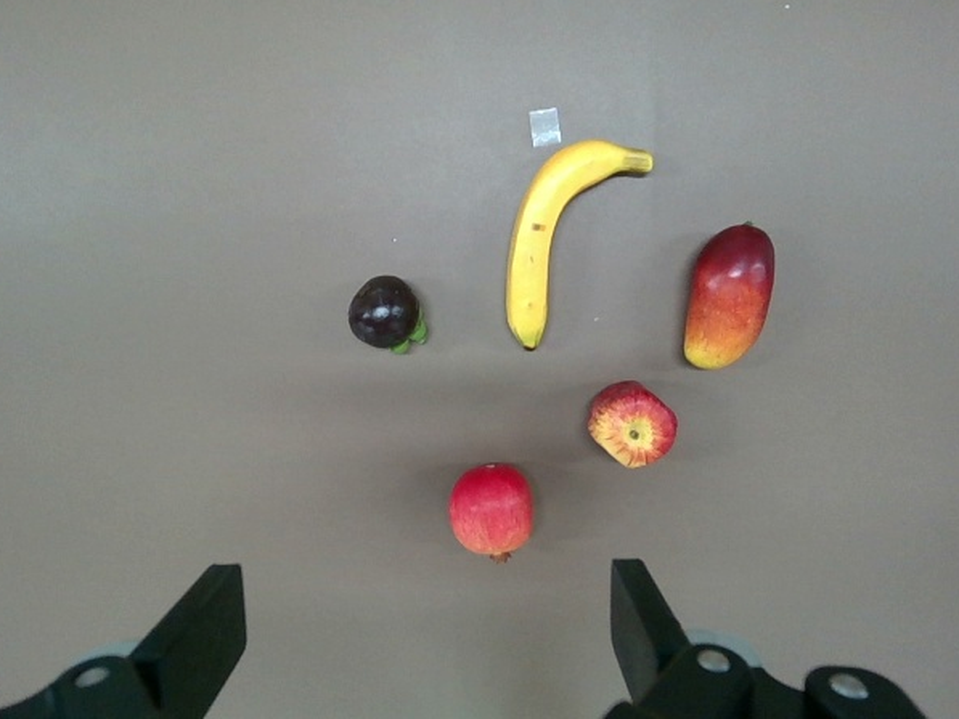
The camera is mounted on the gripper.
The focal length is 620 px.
Prompt: Gripper needs to go left or right to reach the pomegranate at pixel (490,511)?
Response: right

Prompt: depth from camera for the pomegranate at pixel (490,511)
Response: 521 millimetres

